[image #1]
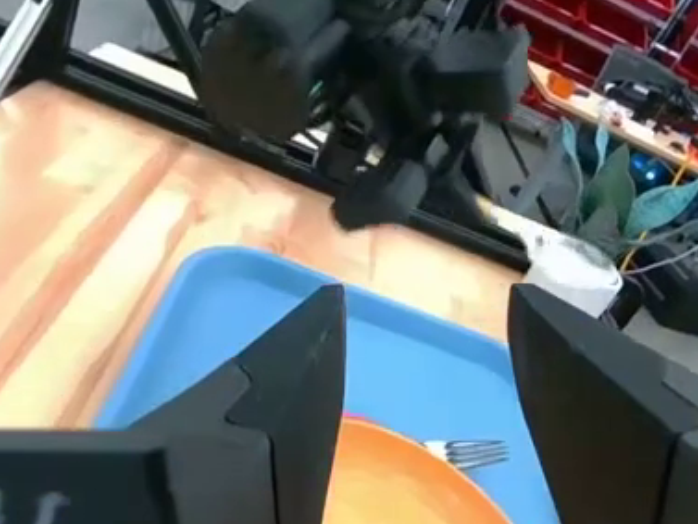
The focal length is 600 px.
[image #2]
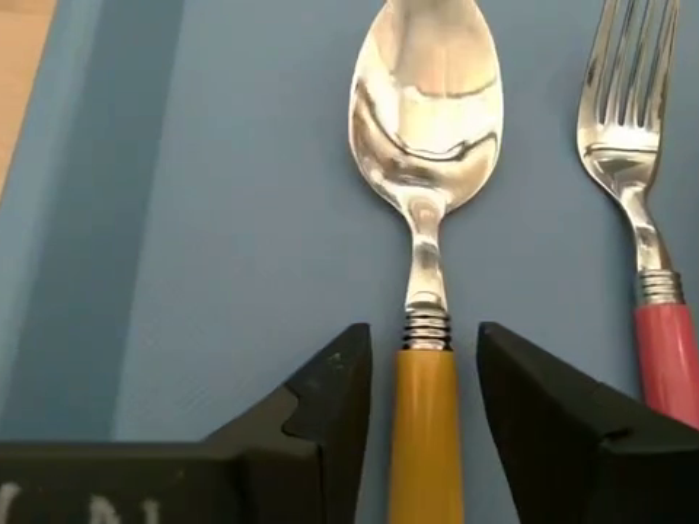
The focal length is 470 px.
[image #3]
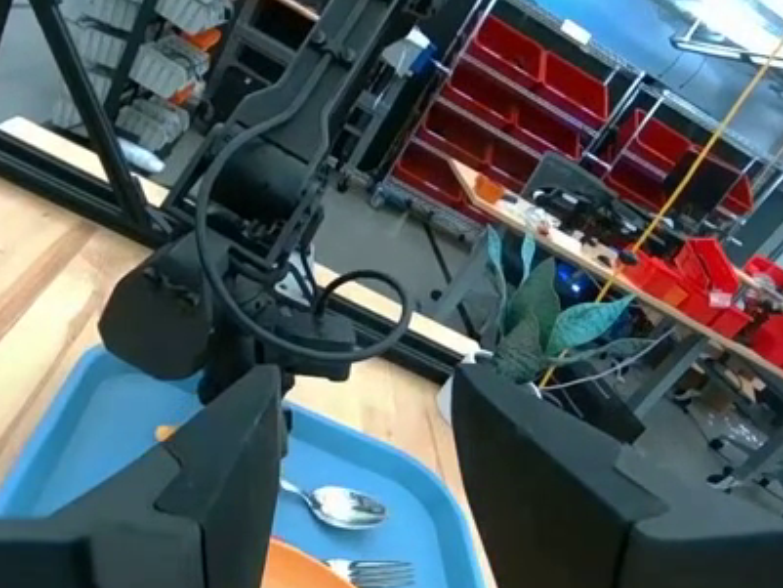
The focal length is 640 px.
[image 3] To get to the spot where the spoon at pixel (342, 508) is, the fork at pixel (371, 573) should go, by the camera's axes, 19 millimeters left, 35 millimeters up and 31 millimeters forward.
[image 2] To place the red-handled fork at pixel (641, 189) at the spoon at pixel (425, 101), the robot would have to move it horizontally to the left in the image.
